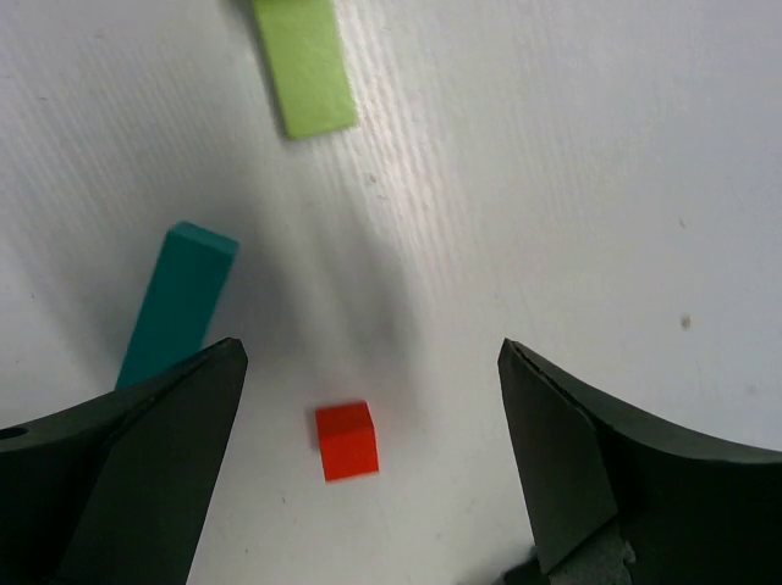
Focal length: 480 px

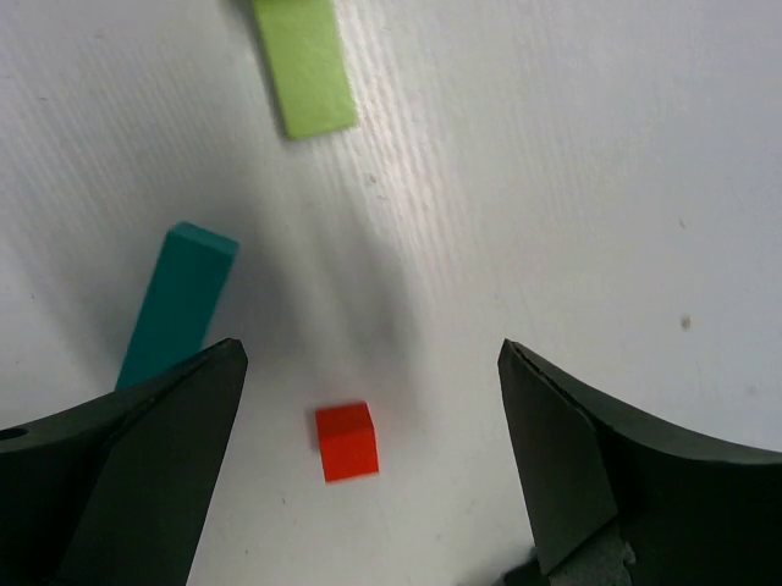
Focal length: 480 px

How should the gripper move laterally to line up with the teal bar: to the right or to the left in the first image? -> Left
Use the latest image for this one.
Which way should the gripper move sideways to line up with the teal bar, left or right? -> Left
